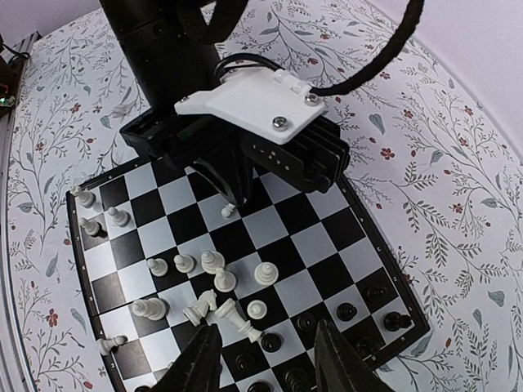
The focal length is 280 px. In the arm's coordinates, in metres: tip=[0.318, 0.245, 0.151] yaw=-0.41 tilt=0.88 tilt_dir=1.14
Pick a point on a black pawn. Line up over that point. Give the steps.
Black pawn: at (346, 312)
Spot straight below the gripper: (263, 325)
Gap right in the image ~ 0.068 m
Gap up in the image ~ 0.007 m
Image right, in the arm's axes = (cos(yaw), sin(yaw)) = (cos(-0.41), sin(-0.41)) = (0.917, -0.399)
Image up, in the arm's axes = (-sin(yaw), cos(yaw)) = (0.399, 0.917)
Move = gap right * image right + gap up * image up = 0.068 * (0.917, -0.399) + 0.007 * (0.399, 0.917) = (0.065, -0.021) m
Target = tip + move = (0.318, 0.245) + (0.065, -0.021) = (0.383, 0.224) m
Distance to move = sqrt(0.065**2 + (-0.021)**2) = 0.068 m
Lined up already (within 0.02 m)? 0.068 >= 0.02, so no
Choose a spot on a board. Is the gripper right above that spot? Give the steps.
Board: at (328, 248)
Spot straight below the gripper: (263, 325)
Gap right in the image ~ 0.057 m
Gap up in the image ~ 0.064 m
Image right, in the arm's axes = (cos(yaw), sin(yaw)) = (cos(-0.41), sin(-0.41)) = (0.917, -0.399)
Image up, in the arm's axes = (-sin(yaw), cos(yaw)) = (0.399, 0.917)
Move = gap right * image right + gap up * image up = 0.057 * (0.917, -0.399) + 0.064 * (0.399, 0.917) = (0.078, 0.036) m
Target = tip + move = (0.318, 0.245) + (0.078, 0.036) = (0.396, 0.281) m
Distance to move = sqrt(0.078**2 + 0.036**2) = 0.086 m
Lined up (within 0.02 m)? 0.086 >= 0.02, so no
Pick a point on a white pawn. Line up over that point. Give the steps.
White pawn: at (120, 216)
Spot straight below the gripper: (263, 325)
Gap right in the image ~ -0.132 m
Gap up in the image ~ 0.093 m
Image right, in the arm's axes = (cos(yaw), sin(yaw)) = (cos(-0.41), sin(-0.41)) = (0.917, -0.399)
Image up, in the arm's axes = (-sin(yaw), cos(yaw)) = (0.399, 0.917)
Move = gap right * image right + gap up * image up = -0.132 * (0.917, -0.399) + 0.093 * (0.399, 0.917) = (-0.084, 0.138) m
Target = tip + move = (0.318, 0.245) + (-0.084, 0.138) = (0.234, 0.383) m
Distance to move = sqrt((-0.084)**2 + 0.138**2) = 0.162 m
Lined up already (within 0.02 m)? 0.162 >= 0.02, so no
